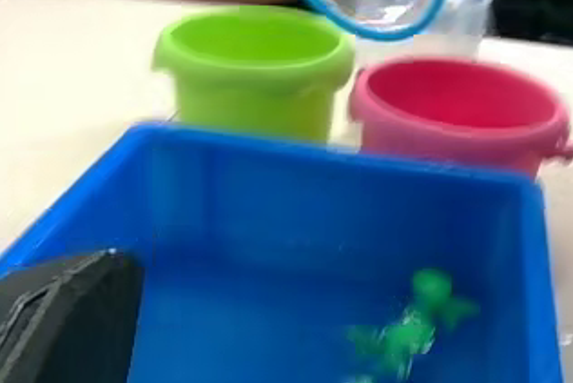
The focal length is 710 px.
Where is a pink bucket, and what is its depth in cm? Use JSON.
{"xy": [477, 115], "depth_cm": 39.7}
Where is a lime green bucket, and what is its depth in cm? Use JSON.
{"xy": [256, 91], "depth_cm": 37.0}
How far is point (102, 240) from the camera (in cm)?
30.0
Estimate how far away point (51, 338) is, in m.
0.067
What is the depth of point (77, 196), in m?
0.284
